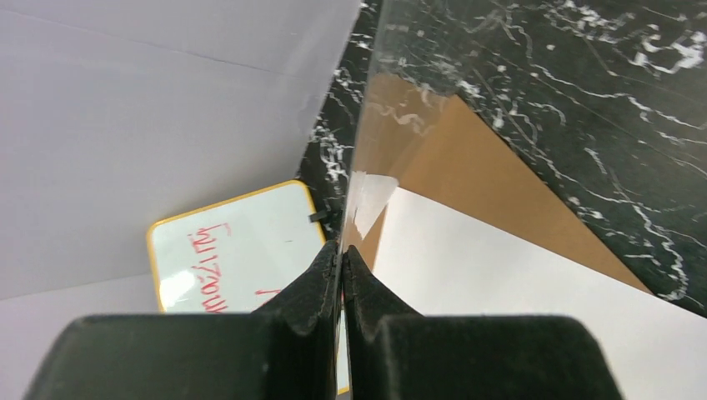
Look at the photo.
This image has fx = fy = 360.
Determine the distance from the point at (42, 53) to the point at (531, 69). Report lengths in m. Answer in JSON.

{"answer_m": 0.511}

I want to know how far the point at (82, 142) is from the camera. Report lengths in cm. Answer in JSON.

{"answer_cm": 46.1}

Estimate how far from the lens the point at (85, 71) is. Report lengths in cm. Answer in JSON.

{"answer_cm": 41.2}

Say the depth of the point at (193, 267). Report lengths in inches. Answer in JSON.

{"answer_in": 22.8}

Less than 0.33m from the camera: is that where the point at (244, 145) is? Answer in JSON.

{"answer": false}

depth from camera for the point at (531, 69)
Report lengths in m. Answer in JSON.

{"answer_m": 0.352}

